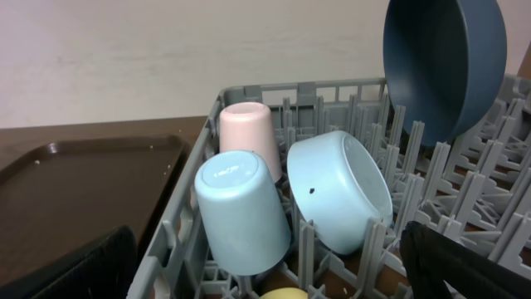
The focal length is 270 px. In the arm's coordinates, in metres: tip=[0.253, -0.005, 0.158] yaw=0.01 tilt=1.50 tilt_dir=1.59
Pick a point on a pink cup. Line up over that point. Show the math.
Pink cup: pixel (246, 121)
Where the gripper would land: below the image
Error right in the image: about -0.022 m
Error up in the image: about 0.190 m
Image right, in the arm's axes = (cos(yaw), sin(yaw)) = (cos(0.01), sin(0.01)) = (1.000, 0.010)
Image up, in the arm's axes = (-sin(yaw), cos(yaw)) = (-0.010, 1.000)
Move = error right * image right + error up * image up = -0.022 * (1.000, 0.010) + 0.190 * (-0.010, 1.000) = (-0.024, 0.190) m
Goal = tip + move = (0.253, -0.005) + (-0.024, 0.190) = (0.229, 0.185) m
Distance to move = sqrt((-0.024)^2 + 0.190^2) = 0.192 m
Lined up to begin with (within 0.02 m)? 0.192 >= 0.02, so no
